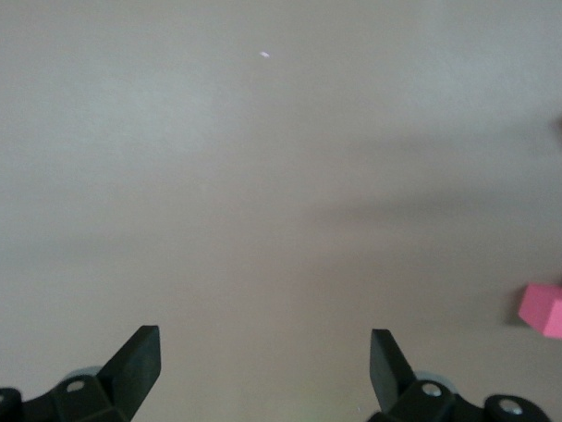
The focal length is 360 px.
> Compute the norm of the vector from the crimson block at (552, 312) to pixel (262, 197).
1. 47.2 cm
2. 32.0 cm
1
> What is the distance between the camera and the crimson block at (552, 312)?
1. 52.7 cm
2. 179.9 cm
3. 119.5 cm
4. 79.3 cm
1
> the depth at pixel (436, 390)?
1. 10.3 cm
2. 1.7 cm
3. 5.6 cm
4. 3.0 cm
1
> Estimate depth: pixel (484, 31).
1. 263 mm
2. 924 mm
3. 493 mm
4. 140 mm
3
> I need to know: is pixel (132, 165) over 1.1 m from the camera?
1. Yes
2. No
2
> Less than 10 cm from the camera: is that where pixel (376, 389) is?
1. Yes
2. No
2
